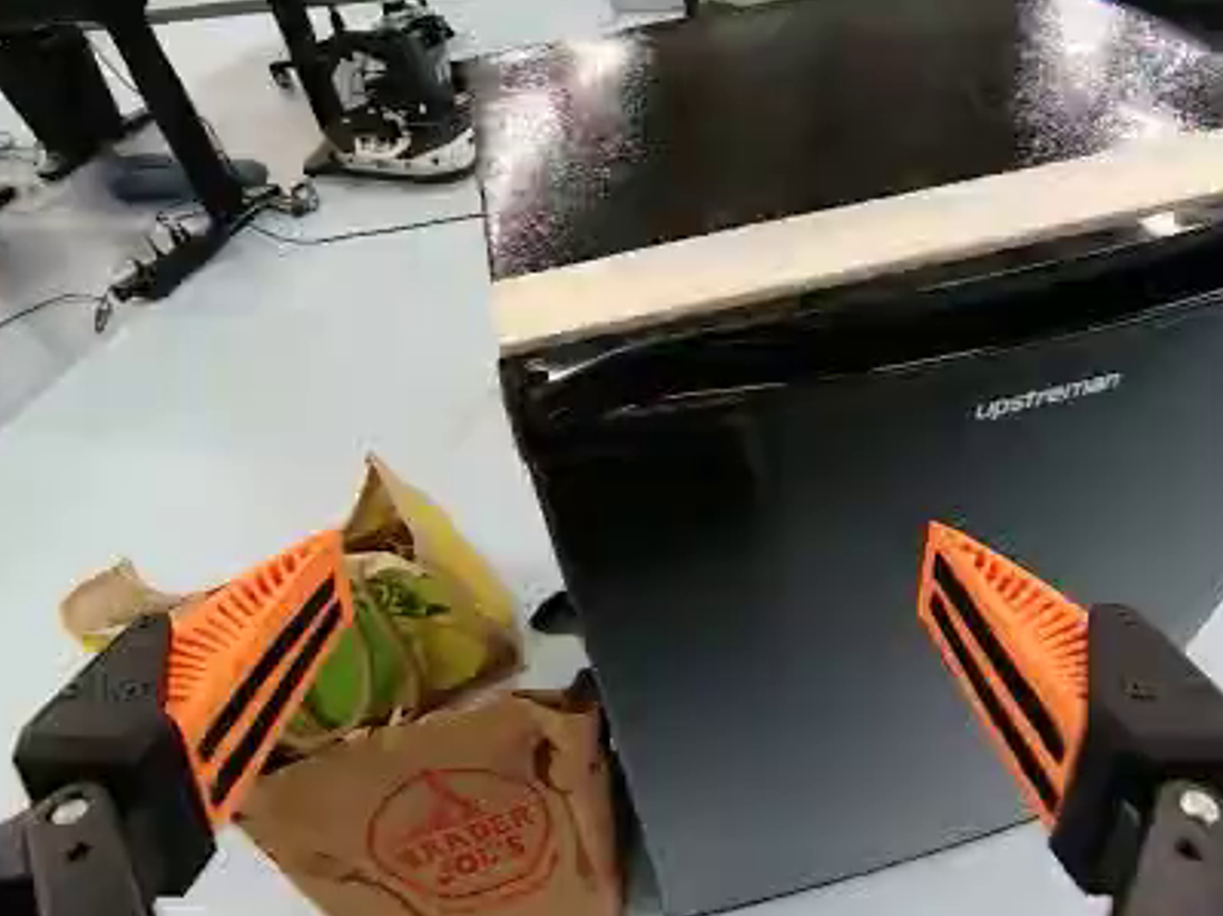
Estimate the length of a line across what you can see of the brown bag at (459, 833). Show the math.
Physical span ≈ 31.4 cm
Edges: (279, 866), (611, 806)
Span in the image = √((611 − 279)² + (866 − 806)²) = 337 px
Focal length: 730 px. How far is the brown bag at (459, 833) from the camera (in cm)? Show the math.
Distance from the camera = focal length × physical span / span in the image = 730 × 31.4 / 337 = 68.0 cm
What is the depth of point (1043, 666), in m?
0.127
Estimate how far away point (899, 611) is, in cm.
41.8
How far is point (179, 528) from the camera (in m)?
1.269
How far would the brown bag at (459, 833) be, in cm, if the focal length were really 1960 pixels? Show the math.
Distance from the camera = focal length × physical span / span in the image = 1960 × 31.4 / 337 = 182.6 cm
